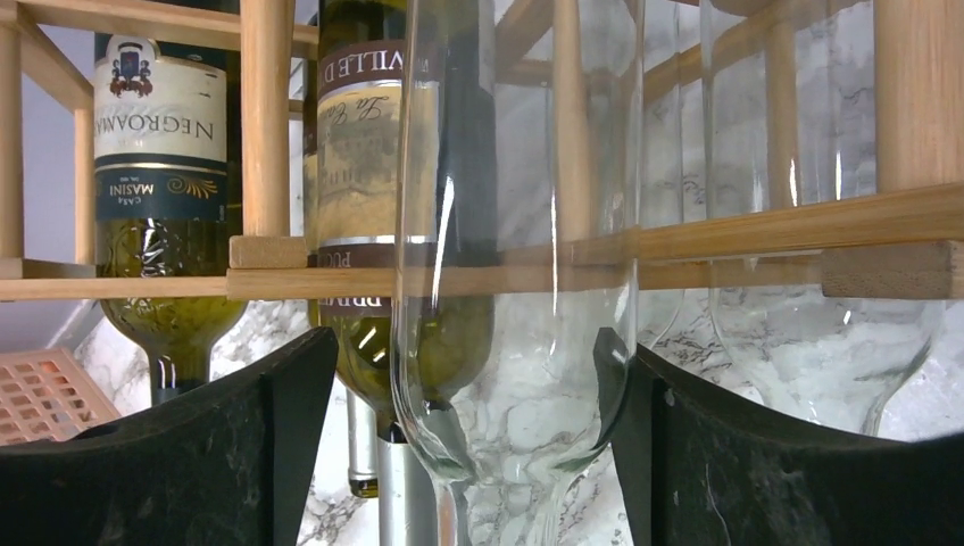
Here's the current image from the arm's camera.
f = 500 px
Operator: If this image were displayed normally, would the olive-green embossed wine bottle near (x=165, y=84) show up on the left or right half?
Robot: left
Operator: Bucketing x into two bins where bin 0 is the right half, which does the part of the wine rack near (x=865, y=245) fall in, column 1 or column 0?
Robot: column 0
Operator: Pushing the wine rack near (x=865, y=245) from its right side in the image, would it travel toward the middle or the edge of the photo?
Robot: the middle
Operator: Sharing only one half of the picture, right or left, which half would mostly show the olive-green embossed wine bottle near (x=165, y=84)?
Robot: left
